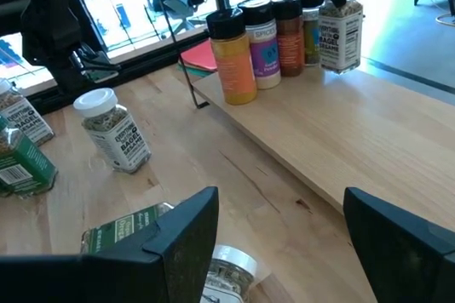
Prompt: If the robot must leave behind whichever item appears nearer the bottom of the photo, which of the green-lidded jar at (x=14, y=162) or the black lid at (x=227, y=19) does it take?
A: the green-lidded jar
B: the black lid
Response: B: the black lid

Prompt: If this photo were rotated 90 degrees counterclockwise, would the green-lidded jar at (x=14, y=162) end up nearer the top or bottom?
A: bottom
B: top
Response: A: bottom

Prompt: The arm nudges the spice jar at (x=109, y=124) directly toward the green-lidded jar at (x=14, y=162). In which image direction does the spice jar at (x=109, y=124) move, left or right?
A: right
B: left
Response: B: left

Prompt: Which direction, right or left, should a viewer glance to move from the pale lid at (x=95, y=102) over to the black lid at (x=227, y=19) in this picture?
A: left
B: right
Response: B: right

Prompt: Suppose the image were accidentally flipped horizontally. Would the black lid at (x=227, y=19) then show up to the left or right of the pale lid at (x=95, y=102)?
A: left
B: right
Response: A: left

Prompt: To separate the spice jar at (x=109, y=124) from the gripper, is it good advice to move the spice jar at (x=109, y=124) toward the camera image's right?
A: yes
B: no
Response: B: no

